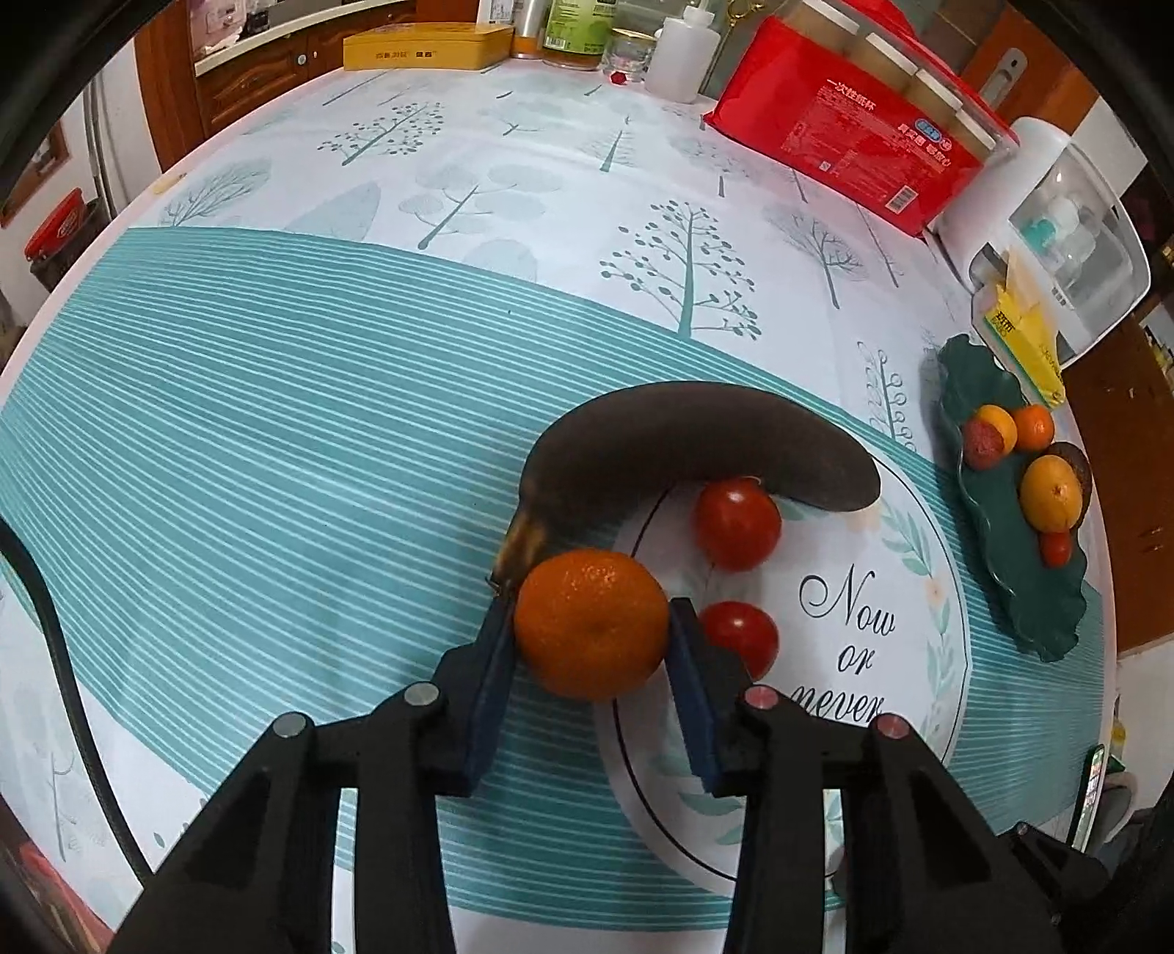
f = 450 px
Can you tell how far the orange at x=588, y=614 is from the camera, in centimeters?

approx. 9.8 centimeters

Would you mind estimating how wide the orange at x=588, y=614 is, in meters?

approx. 0.037 meters

